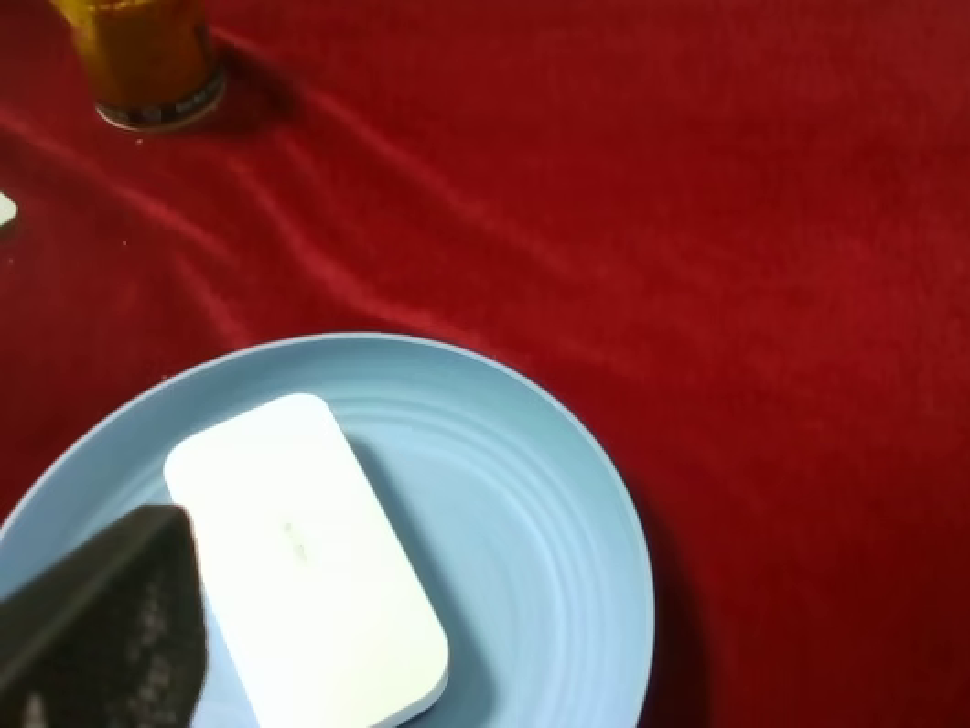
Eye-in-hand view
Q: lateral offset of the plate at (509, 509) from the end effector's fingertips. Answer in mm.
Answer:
Left by 24 mm
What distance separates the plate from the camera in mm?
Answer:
406 mm
